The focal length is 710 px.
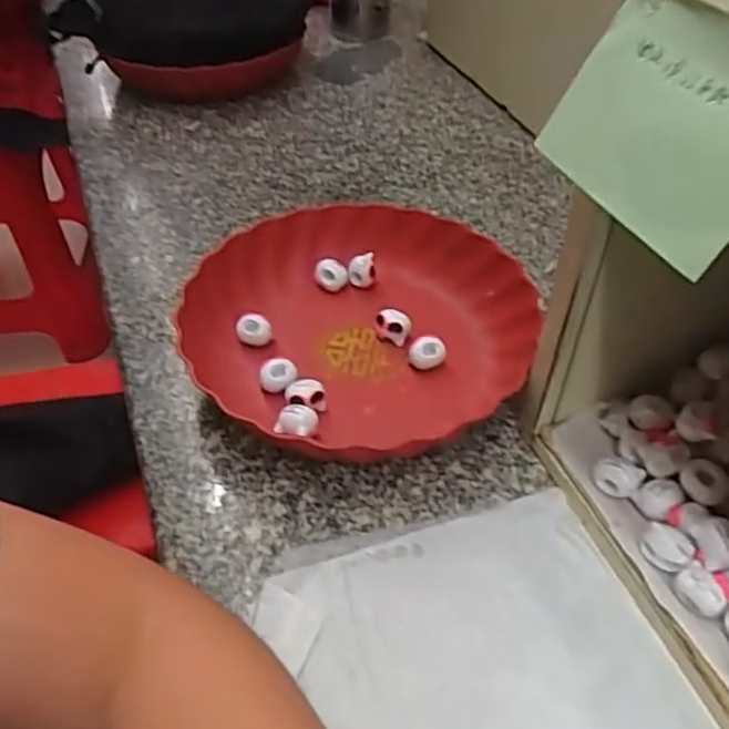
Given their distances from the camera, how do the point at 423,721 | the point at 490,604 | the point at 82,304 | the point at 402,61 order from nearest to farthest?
1. the point at 423,721
2. the point at 490,604
3. the point at 402,61
4. the point at 82,304

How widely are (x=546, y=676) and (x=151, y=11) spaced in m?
0.875

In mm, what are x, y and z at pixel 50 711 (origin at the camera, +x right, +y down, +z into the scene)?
(-117, 129, 266)

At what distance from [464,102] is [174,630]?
0.756 meters

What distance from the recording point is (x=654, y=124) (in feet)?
0.879

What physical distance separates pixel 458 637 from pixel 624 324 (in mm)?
201

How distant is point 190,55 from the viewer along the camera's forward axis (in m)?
0.862

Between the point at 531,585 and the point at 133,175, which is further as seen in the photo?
the point at 133,175

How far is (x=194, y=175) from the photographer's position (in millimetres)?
755

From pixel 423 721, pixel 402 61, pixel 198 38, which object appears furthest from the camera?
pixel 402 61

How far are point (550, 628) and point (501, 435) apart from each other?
0.139 m

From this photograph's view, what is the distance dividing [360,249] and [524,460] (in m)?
0.235

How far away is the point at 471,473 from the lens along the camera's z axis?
460mm

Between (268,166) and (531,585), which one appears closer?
(531,585)

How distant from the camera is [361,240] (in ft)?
1.968

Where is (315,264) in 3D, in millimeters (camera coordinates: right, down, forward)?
(-41, -84, 599)

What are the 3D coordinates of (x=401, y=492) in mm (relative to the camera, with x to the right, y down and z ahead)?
(23, 80, 449)

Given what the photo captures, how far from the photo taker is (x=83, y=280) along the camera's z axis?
1.785 m

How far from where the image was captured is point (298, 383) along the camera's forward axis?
0.495 m

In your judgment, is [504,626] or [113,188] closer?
[504,626]

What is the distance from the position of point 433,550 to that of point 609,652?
106mm

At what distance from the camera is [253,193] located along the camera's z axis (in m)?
0.734

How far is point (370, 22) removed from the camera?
113.7cm
